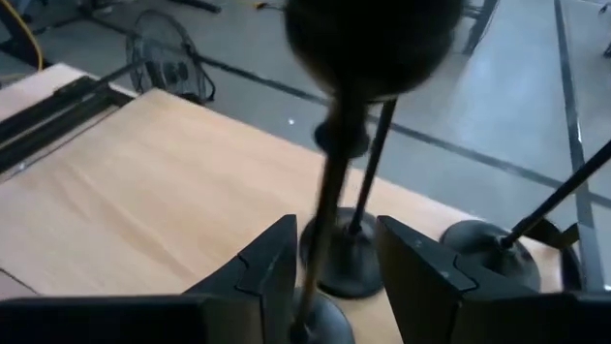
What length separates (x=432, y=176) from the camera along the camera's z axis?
166.7 cm

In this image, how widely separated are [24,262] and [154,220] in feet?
0.261

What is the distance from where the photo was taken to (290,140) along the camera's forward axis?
1.778 meters

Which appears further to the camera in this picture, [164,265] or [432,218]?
[432,218]

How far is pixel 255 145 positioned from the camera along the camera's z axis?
29.0cm

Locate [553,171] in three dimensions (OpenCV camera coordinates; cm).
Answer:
(143.0, -0.5, 176.0)

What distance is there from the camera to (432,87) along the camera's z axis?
7.368ft

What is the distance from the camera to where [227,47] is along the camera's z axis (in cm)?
241.9

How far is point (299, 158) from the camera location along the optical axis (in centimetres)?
28.3

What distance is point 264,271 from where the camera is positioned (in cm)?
6.6

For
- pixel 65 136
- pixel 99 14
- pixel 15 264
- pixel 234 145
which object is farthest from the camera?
pixel 99 14

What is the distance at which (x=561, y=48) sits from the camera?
282.5 cm

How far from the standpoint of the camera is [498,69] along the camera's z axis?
249.3cm

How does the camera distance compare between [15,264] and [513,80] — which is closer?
[15,264]

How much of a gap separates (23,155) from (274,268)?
549 mm

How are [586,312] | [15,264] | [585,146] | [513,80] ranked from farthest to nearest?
[513,80]
[585,146]
[15,264]
[586,312]

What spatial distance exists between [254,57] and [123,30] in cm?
108.7

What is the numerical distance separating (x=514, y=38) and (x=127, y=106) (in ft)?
11.715

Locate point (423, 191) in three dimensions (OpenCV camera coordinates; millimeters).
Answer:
(607, 100, 1595)

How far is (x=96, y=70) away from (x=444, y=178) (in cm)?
228.9

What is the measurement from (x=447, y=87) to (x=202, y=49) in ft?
6.046

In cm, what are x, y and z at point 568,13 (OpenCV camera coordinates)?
(295.5, -178.2, 342.5)

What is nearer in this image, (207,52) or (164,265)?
(164,265)
